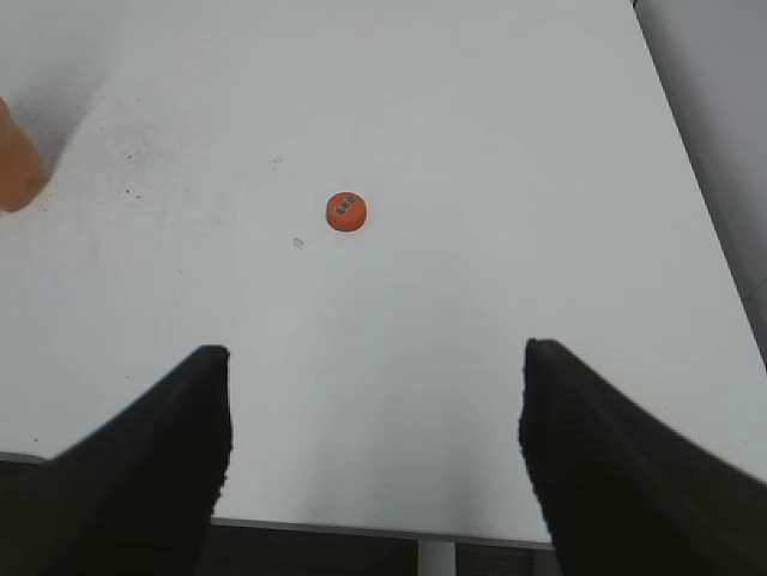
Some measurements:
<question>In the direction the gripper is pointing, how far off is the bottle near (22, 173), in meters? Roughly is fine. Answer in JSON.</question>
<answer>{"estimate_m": 0.30}</answer>
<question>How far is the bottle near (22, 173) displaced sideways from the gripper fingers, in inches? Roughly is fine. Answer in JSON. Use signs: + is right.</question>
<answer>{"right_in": -9}</answer>
